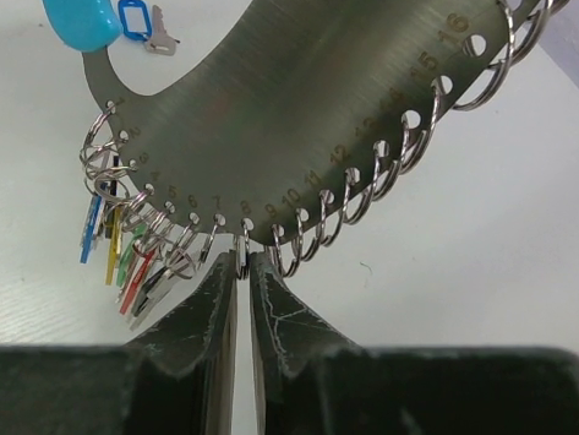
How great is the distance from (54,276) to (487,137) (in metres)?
0.381

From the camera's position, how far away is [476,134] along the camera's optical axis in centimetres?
44.5

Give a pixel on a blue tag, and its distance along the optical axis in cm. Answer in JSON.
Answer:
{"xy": [138, 21], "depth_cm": 35.4}

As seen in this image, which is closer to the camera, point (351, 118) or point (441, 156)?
point (351, 118)

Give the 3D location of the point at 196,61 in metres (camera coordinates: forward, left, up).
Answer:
(0.358, 0.071, 0.119)

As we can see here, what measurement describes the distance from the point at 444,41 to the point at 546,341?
1.032ft

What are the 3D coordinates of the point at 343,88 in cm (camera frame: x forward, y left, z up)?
(12.6, -1.4, 3.4)

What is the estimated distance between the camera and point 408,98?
12.3cm

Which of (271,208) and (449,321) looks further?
(449,321)

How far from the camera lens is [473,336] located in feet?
1.107

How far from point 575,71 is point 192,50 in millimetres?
450

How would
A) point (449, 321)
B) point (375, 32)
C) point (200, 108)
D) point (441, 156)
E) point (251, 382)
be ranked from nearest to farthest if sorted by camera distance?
point (375, 32)
point (200, 108)
point (251, 382)
point (449, 321)
point (441, 156)

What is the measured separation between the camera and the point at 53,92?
0.979 ft

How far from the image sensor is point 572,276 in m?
0.402

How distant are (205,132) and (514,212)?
1.134ft

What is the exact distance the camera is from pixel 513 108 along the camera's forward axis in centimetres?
48.7

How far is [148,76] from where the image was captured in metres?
0.334

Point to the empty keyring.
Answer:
(242, 255)

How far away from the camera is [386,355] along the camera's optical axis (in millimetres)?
35
